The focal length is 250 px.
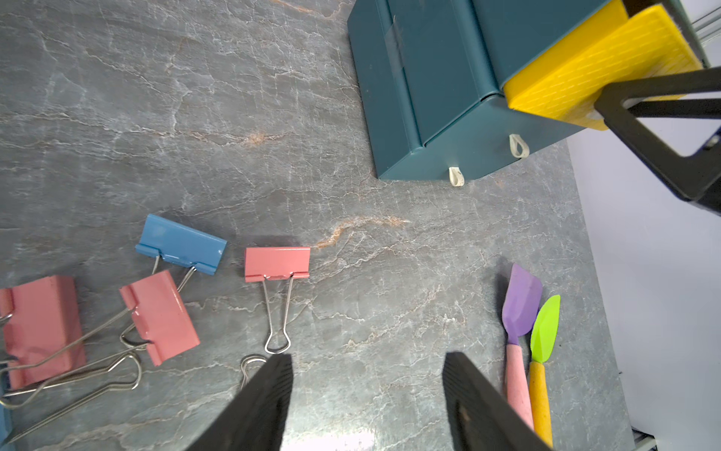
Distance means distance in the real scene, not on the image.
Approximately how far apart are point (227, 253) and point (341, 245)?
10.2cm

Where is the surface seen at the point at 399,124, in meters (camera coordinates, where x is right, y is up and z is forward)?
(0.036, 0.091, 0.251)

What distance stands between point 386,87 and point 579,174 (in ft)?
2.189

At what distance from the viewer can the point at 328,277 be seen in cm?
24.1

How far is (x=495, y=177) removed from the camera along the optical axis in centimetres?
42.6

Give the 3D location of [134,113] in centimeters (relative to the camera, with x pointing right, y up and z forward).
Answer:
(-17.7, 7.9, 19.5)

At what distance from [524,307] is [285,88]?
0.401 meters

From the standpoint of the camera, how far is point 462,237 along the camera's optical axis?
348 millimetres

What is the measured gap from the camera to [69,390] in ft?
0.485

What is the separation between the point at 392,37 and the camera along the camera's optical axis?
251 millimetres

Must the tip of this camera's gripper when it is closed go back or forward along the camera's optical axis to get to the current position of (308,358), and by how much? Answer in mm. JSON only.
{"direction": "forward", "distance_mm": 120}

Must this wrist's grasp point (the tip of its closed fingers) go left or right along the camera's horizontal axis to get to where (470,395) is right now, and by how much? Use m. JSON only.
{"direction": "right", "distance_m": 0.030}

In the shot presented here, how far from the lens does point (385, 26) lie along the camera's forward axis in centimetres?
26.1

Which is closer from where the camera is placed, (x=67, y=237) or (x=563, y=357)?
(x=67, y=237)

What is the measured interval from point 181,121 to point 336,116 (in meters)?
0.150

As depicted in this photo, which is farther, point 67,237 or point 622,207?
point 622,207

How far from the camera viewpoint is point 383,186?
301 mm

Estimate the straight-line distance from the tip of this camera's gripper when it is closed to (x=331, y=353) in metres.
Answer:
0.146

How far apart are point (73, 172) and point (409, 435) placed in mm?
336

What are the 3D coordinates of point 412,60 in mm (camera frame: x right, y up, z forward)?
(46, 139, 232)

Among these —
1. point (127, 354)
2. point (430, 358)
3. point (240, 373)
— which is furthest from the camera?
point (430, 358)

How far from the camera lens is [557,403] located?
36.6 cm

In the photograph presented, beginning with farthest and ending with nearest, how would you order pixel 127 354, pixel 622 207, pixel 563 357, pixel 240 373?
pixel 622 207, pixel 563 357, pixel 240 373, pixel 127 354

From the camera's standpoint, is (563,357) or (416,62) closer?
(416,62)

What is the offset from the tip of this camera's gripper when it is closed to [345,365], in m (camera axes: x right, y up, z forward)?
(-0.016, -0.071, 0.133)

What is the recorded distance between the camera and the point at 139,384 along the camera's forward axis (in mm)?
162

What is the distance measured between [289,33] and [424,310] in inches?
13.04
